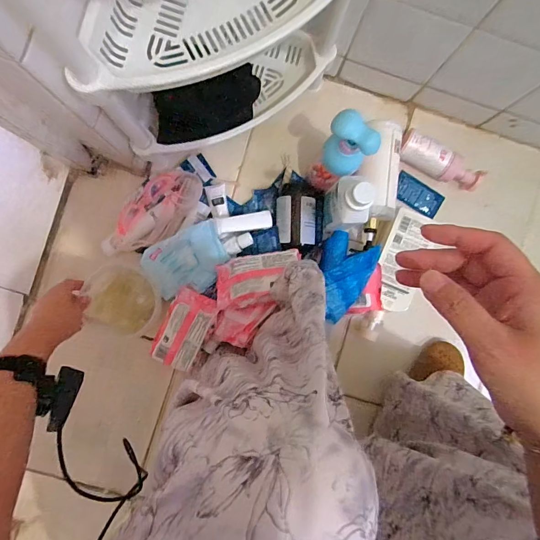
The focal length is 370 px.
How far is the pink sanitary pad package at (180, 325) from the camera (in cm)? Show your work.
Opposite edges: (202, 294), (167, 365)
Actual span ≈ 14.4 cm
Apparent span = √((202 - 167)² + (365 - 294)²) = 79 px
Distance from the camera = focal length · actual span / apparent span = 370 · 14.4 / 79 = 67.4 cm
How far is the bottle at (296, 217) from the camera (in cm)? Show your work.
Opposite edges: (302, 181), (293, 248)
Actual span ≈ 12.6 cm
Apparent span = √((302 - 293)² + (248 - 181)²) = 68 px
Distance from the camera = focal length · actual span / apparent span = 370 · 12.6 / 68 = 68.6 cm
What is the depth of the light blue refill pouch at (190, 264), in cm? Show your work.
Opposite edges: (151, 281), (223, 245)
Actual span ≈ 14.3 cm
Apparent span = √((223 - 151)² + (281 - 245)²) = 80 px
Distance from the camera = focal length · actual span / apparent span = 370 · 14.3 / 80 = 66.1 cm
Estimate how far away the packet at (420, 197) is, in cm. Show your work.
Opposite edges: (398, 178), (441, 205)
Actual span ≈ 10.4 cm
Apparent span = √((441 - 398)² + (205 - 178)²) = 51 px
Distance from the camera = focal length · actual span / apparent span = 370 · 10.4 / 51 = 75.5 cm
